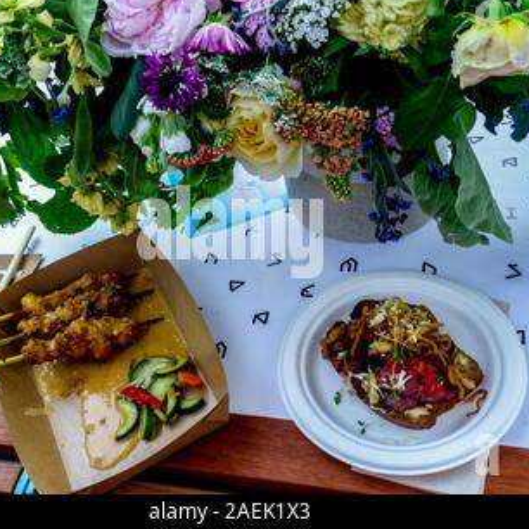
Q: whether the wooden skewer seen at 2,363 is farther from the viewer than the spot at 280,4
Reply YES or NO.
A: YES
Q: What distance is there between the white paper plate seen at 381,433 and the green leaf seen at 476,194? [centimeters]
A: Roughly 18.5 cm
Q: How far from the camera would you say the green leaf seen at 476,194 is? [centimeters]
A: Roughly 71.6 cm
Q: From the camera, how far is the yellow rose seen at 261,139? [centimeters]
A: Roughly 68.4 cm
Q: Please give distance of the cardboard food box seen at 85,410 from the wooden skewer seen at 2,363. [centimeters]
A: Roughly 7.7 cm
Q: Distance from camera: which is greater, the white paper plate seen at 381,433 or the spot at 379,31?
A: The white paper plate seen at 381,433
